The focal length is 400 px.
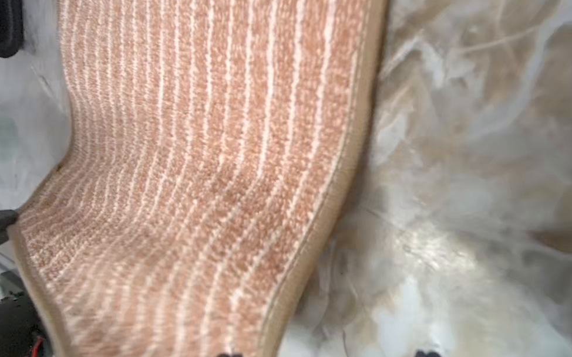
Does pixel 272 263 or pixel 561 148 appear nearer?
pixel 561 148

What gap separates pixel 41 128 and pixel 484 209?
1.188 feet

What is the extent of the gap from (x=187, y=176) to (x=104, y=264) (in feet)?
0.193

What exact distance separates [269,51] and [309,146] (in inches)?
1.48

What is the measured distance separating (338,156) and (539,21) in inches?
2.85

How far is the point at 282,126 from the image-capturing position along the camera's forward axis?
0.152 metres

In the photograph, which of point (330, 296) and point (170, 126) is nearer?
point (330, 296)

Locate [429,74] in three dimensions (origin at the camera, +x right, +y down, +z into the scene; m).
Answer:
(0.044, -0.030, 0.113)

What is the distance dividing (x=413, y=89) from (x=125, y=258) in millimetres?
155

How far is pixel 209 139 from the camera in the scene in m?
0.183

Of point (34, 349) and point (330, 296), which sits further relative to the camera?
point (34, 349)

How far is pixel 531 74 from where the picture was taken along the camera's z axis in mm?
94

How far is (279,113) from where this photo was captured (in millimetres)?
152

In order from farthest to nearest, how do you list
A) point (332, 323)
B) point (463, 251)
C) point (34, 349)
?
point (34, 349)
point (332, 323)
point (463, 251)

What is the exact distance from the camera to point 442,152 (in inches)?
4.55

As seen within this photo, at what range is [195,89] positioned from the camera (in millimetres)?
183

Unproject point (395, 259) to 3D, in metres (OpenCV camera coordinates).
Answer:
(0.039, 0.026, 0.135)

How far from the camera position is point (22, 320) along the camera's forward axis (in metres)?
0.422

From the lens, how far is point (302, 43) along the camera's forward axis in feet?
0.459

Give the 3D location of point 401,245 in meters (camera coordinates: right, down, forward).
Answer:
(0.040, 0.021, 0.132)

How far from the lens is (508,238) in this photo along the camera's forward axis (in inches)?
4.23

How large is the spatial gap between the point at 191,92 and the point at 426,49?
0.113 metres

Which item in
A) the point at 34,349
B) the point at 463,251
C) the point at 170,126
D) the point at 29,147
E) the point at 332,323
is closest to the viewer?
the point at 463,251
